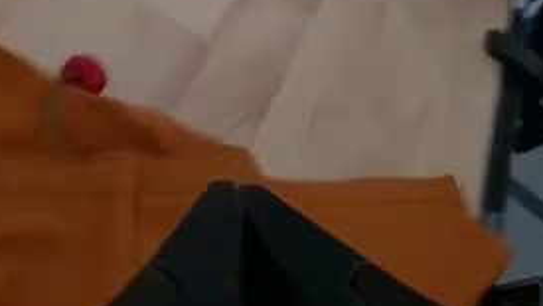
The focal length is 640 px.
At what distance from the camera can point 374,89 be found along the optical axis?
42.4 centimetres

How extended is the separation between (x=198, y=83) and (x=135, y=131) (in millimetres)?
63

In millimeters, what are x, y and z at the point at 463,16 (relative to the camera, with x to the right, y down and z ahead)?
(147, -107, 517)

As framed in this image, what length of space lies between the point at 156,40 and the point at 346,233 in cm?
14.6

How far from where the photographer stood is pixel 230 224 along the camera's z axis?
8.8cm

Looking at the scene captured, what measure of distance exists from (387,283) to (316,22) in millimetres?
363

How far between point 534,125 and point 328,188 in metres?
0.480

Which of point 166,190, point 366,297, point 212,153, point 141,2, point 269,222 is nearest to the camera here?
point 366,297

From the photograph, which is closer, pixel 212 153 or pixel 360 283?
pixel 360 283

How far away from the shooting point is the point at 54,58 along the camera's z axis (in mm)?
305

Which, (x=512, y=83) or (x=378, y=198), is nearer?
(x=378, y=198)

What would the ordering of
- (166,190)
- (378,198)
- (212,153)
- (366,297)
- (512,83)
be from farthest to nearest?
(512,83) → (378,198) → (212,153) → (166,190) → (366,297)

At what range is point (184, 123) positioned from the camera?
333 mm

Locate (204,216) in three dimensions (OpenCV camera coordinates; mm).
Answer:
(-10, 9, 91)

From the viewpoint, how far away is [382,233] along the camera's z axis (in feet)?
1.206

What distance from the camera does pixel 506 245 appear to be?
0.383 metres

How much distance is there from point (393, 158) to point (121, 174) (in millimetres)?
189

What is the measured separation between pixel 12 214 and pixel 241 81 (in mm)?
159

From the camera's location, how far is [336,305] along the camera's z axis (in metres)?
0.069

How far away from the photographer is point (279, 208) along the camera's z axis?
0.317 feet

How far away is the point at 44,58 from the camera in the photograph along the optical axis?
0.302m

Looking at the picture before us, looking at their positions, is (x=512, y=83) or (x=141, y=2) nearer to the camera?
(x=141, y=2)

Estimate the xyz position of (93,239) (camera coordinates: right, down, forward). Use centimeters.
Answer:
(-7.5, 3.7, 26.5)
